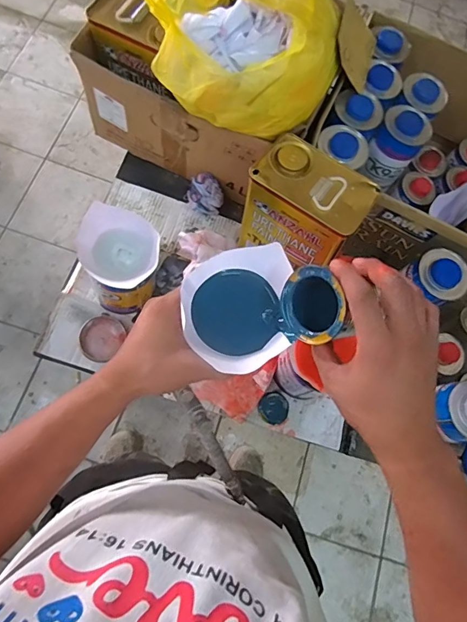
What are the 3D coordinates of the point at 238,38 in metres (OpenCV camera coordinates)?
(0.006, -0.353, 0.532)

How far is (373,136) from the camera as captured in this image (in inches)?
27.68

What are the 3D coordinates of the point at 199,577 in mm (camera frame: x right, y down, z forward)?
(-25, 194, 330)

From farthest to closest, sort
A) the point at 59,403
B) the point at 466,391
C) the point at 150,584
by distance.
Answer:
the point at 466,391 > the point at 59,403 > the point at 150,584

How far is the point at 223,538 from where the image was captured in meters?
0.373

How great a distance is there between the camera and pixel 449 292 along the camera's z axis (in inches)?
25.53

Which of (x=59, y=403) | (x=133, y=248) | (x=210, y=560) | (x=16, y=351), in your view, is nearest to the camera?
(x=210, y=560)

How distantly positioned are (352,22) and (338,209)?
36.5 cm

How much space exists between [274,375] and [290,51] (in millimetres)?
485

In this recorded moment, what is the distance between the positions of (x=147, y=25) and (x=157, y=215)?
12.21 inches

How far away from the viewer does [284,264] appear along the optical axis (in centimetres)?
42.0

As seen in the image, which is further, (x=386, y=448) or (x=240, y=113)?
(x=240, y=113)

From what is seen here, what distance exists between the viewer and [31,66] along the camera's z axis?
5.294 ft

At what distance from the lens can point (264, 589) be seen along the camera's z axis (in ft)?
1.137

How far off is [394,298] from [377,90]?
538 mm

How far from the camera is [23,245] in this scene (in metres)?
1.435

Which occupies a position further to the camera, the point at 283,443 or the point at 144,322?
the point at 283,443

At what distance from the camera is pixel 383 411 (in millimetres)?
327

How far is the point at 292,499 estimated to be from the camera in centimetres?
137.3

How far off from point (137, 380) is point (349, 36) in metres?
0.641

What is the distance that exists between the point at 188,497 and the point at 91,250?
38.5cm

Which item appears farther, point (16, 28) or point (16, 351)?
point (16, 28)

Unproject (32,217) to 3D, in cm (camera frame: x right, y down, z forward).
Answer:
(-69.6, -32.6, 147.0)
